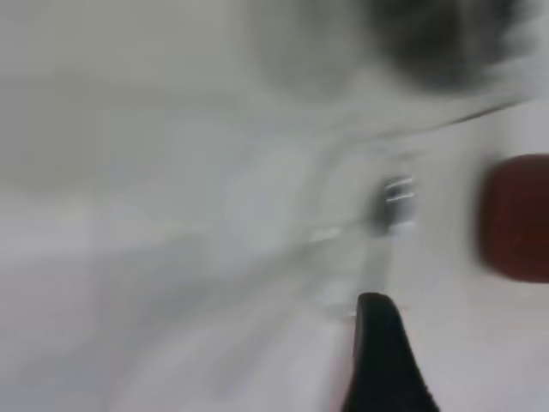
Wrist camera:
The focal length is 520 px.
<question>How far is the point at (485, 264) from me, looking through this camera? Measure in centimeters. Answer in a sentence.</question>
<answer>Relative to the camera, the point at (485, 264) sits at a depth of 40.4cm.</answer>
<question>Quick one: depth of the point at (25, 317)? Measure in centimeters. Answer in a sentence.</question>
<answer>The z-distance from the camera to the point at (25, 317) is 15.7cm.</answer>
<question>Which lies at a shorter distance from the camera: the point at (99, 232) or the point at (21, 74)? Answer in a sentence.</question>
<answer>When the point at (99, 232) and the point at (21, 74) are compared by distance to the camera, the closer is the point at (21, 74).</answer>
<question>Camera distance of the point at (400, 105)? Measure in centimeters. Answer in a sentence.</question>
<answer>The image puts the point at (400, 105) at a depth of 32.3cm.</answer>
<question>I'd like the distance from the camera to the point at (163, 153). Measure in centimeters. Answer in a sentence.</question>
<answer>The distance between the lens and the point at (163, 153) is 19.0cm.</answer>
<question>How far away from the viewer does the point at (105, 249) sit? Measure in centimeters. Tell me briefly.</question>
<answer>The scene depth at the point at (105, 249) is 17.5cm.</answer>
